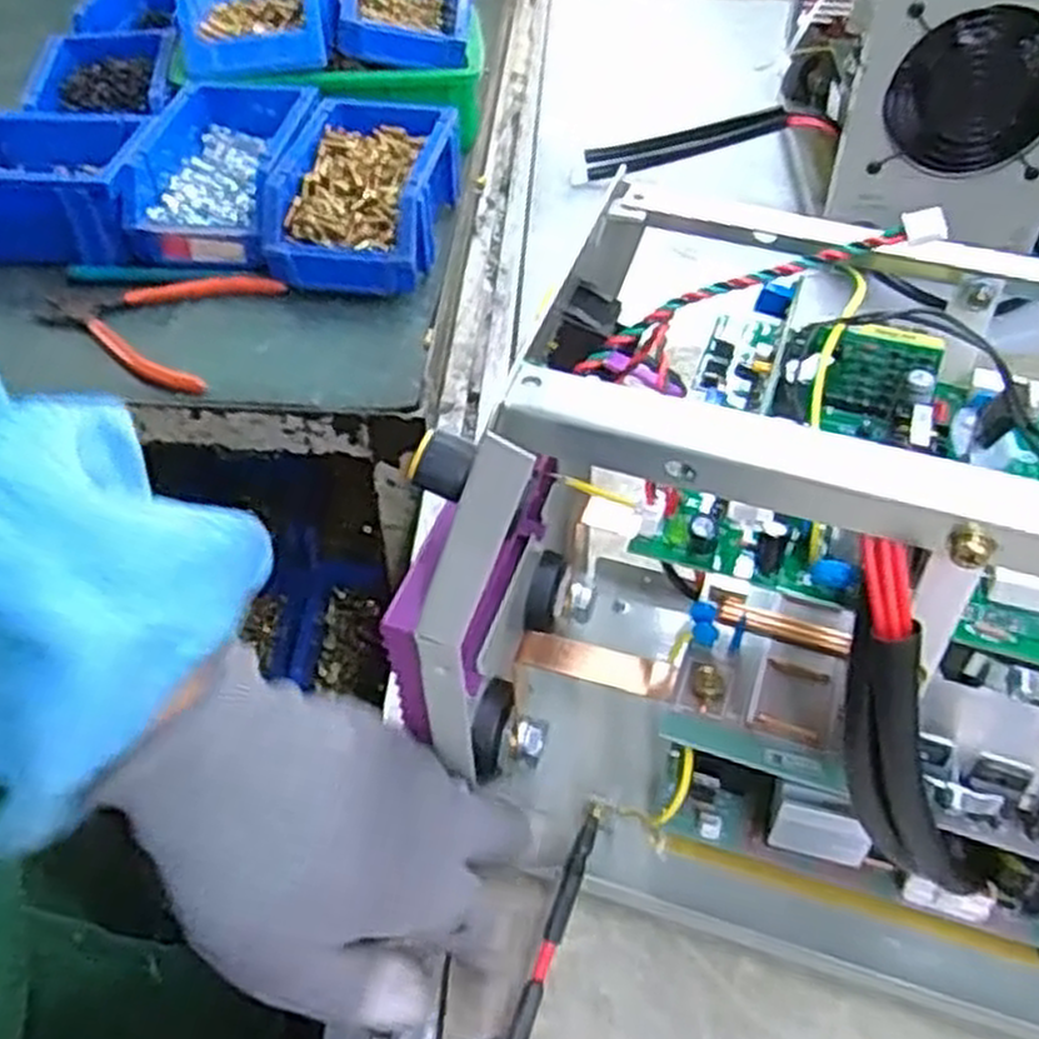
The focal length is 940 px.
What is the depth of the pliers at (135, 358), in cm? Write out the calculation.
Opposite edges: (41, 318), (288, 290)
Physical span parallel to the image plane ≈ 15.8 cm
Span in the image = sqrt((288 - 41)^2 + (318 - 290)^2) = 249 px
Depth = focal length * physical span / span in the image = 940 * 15.8 / 249 = 59.6 cm
